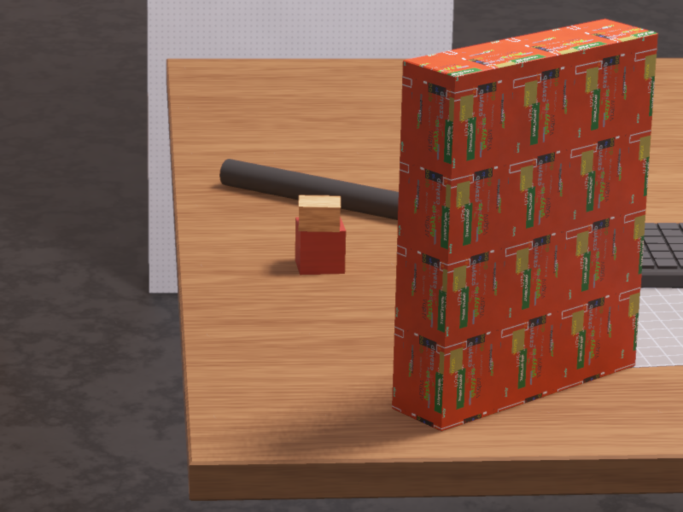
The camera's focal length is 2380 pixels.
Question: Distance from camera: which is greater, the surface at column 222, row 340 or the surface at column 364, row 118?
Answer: the surface at column 364, row 118

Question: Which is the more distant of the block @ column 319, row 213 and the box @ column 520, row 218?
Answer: the block

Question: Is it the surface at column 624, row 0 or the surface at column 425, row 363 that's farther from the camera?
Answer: the surface at column 624, row 0

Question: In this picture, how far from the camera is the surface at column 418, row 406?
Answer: 1.68 metres

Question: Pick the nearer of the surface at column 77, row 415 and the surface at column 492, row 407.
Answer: the surface at column 492, row 407

